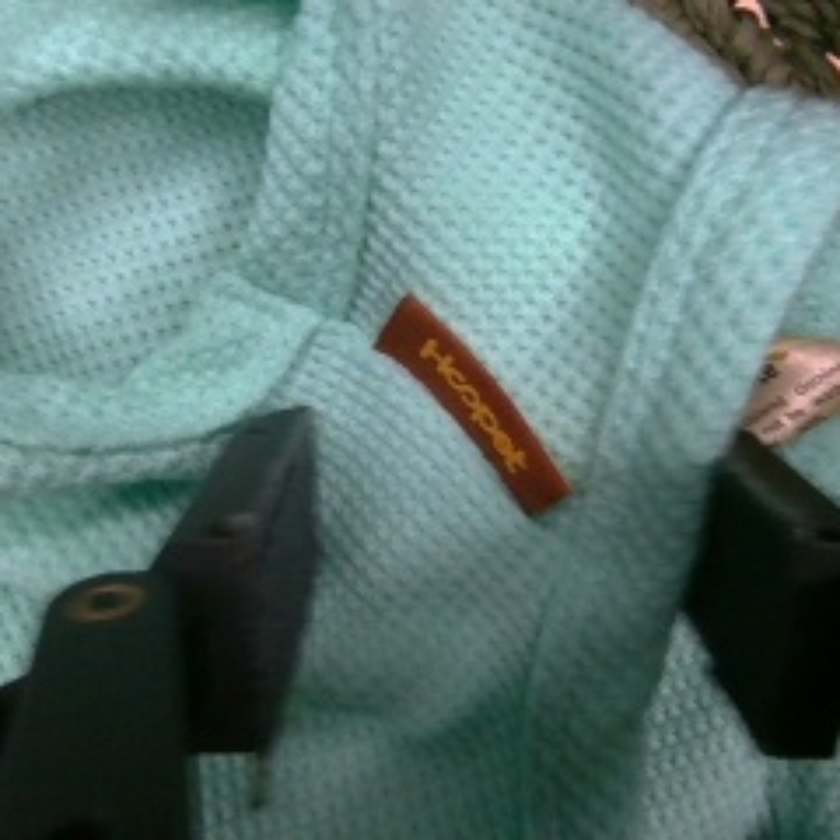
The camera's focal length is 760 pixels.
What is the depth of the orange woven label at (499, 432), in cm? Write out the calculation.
Real size: about 2.8 cm
Endpoints: (392, 313), (558, 499)
Size in pixels = sqrt((558 - 392)^2 + (499 - 313)^2) = 249 px
Depth = focal length * real size / size in pixels = 760 * 2.8 / 249 = 8.5 cm
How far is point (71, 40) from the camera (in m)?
0.08
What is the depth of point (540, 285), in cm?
8.4
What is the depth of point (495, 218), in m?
0.08
